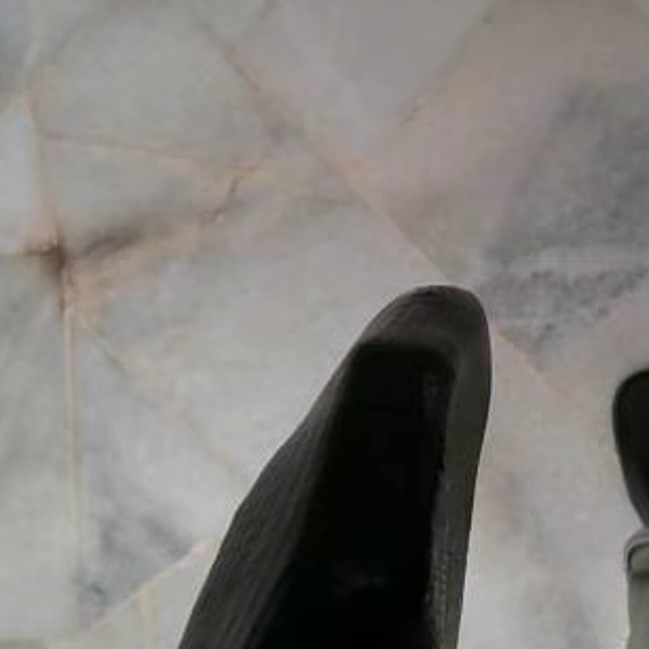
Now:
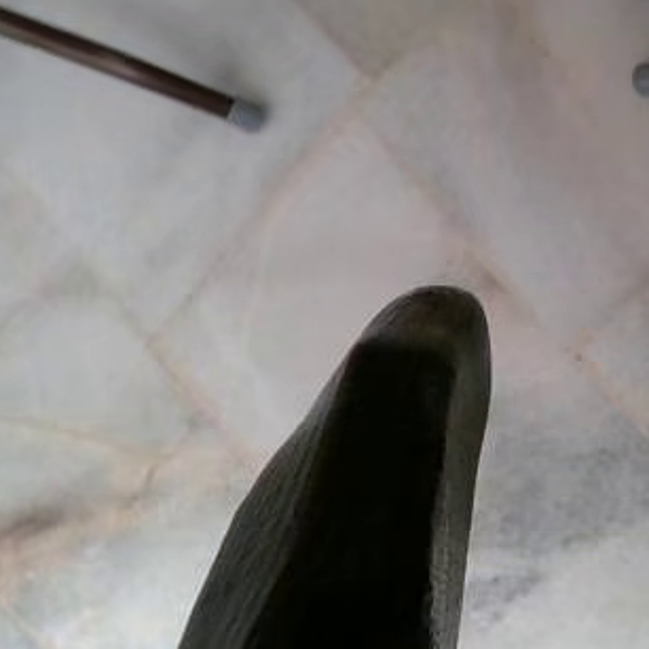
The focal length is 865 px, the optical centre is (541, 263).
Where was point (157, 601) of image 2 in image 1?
[246, 313]
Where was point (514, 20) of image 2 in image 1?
out of view
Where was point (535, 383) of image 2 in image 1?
[640, 76]
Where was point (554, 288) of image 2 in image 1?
out of view
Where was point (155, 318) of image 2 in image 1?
[232, 26]
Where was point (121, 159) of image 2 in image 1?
out of view
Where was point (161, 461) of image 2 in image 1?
[245, 173]
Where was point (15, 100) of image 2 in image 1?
out of view
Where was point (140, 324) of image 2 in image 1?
[216, 33]
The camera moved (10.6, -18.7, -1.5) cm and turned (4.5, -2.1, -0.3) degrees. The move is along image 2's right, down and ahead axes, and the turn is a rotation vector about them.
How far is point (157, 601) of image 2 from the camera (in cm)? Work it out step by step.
Match in image 1: (246, 313)
Lens distortion: small
Without the rotation = (246, 313) rotated by (-4.5, 2.1, 0.3) degrees = (278, 379)
Parallax in y = 379 − 601 = -222 px
Pixels from centre = 379 − 263 = 116 px
Depth = (focal length × move down − pixels from centre × move ahead) / parallax = (865 × (-18.7) − 116 × (-1.5)) / (-222) = (-16175.5 − (-174)) / (-222) = -16001.5 / (-222) = 72.1 cm
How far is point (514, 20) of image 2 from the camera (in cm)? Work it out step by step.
Match in image 1: out of view, so can't triangulate
Depth ≈ 72.1 cm
